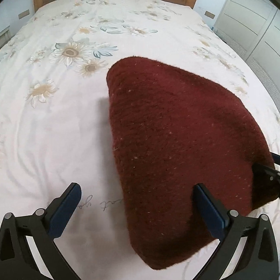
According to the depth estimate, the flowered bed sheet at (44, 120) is 180 mm from the camera.
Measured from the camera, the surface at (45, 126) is 176 mm away.
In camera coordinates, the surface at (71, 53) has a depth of 268 mm.
